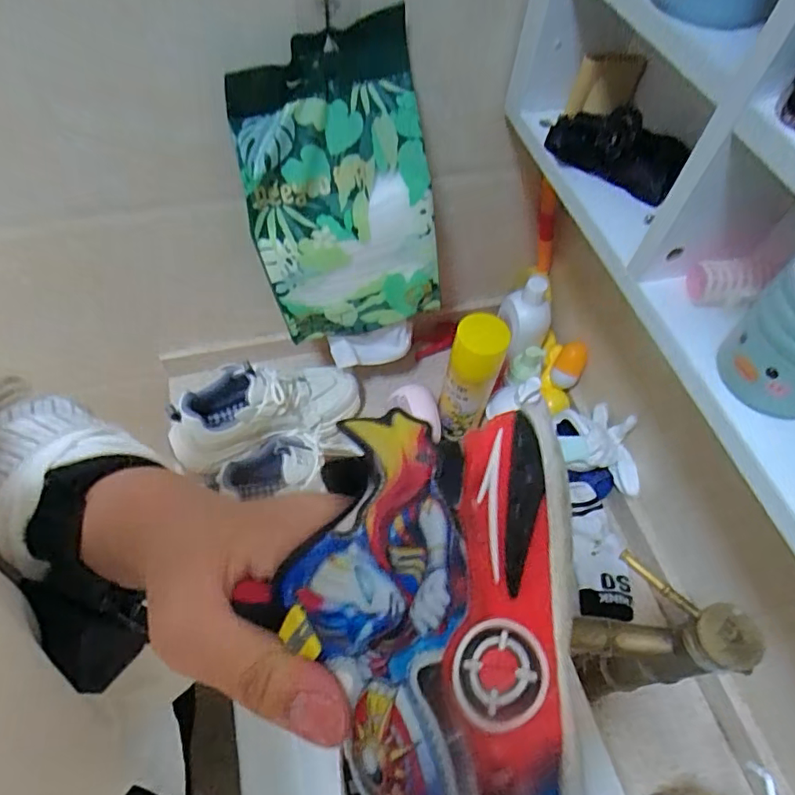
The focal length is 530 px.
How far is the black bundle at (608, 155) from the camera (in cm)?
49.6
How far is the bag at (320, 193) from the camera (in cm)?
58.3
